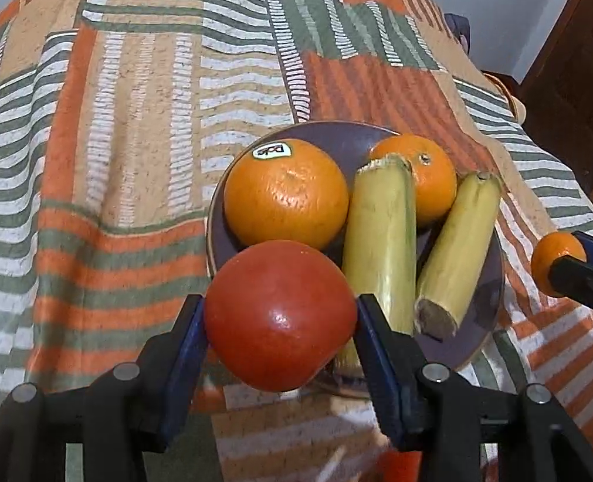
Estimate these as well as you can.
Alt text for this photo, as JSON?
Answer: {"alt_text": "A gripper holding a shiny red tomato above a plate of fruit"}
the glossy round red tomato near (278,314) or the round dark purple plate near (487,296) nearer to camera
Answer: glossy round red tomato
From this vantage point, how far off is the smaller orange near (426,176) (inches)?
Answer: 8.2
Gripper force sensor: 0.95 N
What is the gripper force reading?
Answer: The gripper force reading is 0.95 N.
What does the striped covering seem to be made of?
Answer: The striped covering seems to be made of woven fabric.
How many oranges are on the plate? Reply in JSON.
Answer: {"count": 2}
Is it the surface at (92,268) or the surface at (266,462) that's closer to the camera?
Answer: surface at (266,462)
